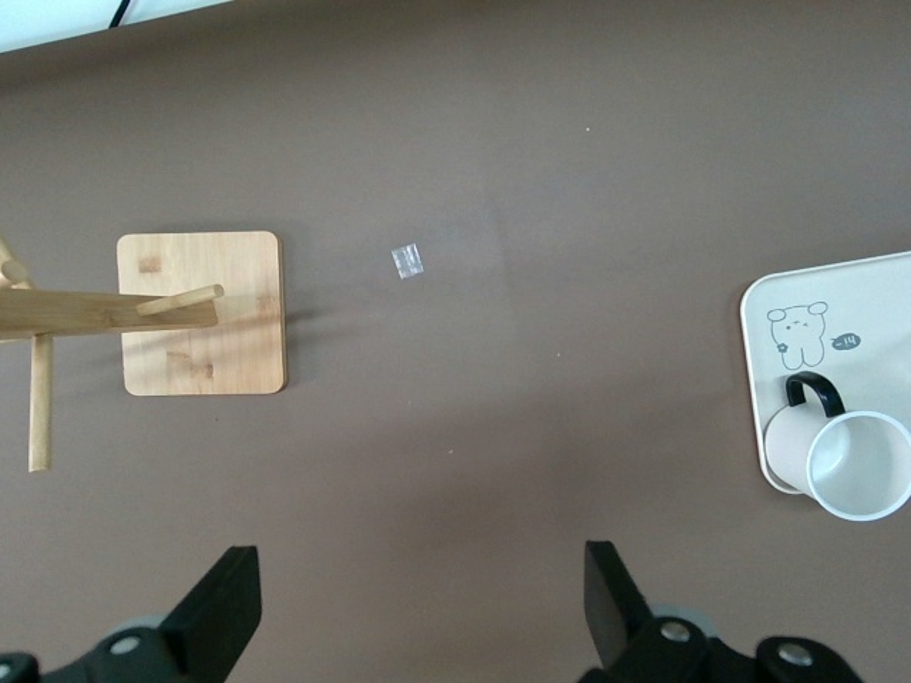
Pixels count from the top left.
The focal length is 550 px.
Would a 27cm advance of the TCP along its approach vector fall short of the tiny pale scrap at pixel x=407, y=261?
yes
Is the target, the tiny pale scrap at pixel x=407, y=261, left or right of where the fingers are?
left
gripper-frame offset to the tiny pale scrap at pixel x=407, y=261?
left by 4.1cm, then up by 11.3cm, then forward by 38.5cm
